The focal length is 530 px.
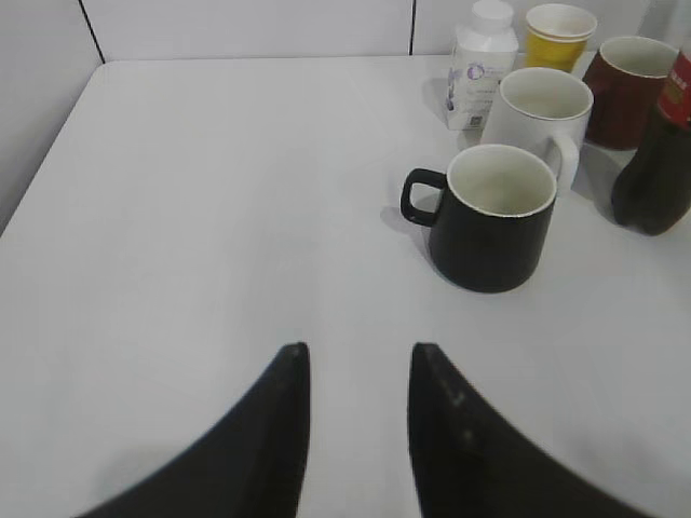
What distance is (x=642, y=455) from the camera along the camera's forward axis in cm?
34.1

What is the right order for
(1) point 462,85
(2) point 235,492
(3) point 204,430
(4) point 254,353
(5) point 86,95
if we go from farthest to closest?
(5) point 86,95, (1) point 462,85, (4) point 254,353, (3) point 204,430, (2) point 235,492

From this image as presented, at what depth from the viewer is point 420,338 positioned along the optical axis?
1.309ft

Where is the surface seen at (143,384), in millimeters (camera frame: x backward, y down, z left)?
(-376, 101, 142)

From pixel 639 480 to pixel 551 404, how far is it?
0.07 m

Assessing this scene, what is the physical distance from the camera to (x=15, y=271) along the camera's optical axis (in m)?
0.45

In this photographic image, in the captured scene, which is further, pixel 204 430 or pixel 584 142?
pixel 584 142

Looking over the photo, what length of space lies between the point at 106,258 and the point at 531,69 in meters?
0.41

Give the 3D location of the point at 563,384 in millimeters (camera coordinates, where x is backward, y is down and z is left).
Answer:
(-374, 100, -152)

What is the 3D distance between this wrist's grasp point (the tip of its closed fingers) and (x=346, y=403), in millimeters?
257

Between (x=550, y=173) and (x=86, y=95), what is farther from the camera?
(x=86, y=95)

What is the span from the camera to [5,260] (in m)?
0.45

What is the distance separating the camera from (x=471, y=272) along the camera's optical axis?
40.6 centimetres

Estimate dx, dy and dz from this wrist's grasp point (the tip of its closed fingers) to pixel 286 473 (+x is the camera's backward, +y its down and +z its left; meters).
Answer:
(0.031, 0.003, 0.013)

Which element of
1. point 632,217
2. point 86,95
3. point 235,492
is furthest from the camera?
point 86,95

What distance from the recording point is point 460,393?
93mm

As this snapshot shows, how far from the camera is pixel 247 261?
450mm

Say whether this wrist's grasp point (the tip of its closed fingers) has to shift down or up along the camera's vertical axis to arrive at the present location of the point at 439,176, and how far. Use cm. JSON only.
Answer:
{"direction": "up", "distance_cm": 8.7}

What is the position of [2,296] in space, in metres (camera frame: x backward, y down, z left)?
(-0.429, 0.044, 0.274)

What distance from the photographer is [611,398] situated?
0.37 meters

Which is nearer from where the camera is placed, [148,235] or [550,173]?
[550,173]

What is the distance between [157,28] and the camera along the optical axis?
2.119 feet

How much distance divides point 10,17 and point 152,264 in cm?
29.6

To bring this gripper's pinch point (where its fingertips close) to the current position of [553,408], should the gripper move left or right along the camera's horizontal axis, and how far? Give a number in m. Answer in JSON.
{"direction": "right", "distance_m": 0.138}

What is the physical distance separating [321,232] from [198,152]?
6.83 inches

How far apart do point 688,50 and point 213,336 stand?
0.40 metres

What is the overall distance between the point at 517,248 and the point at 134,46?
0.54 meters
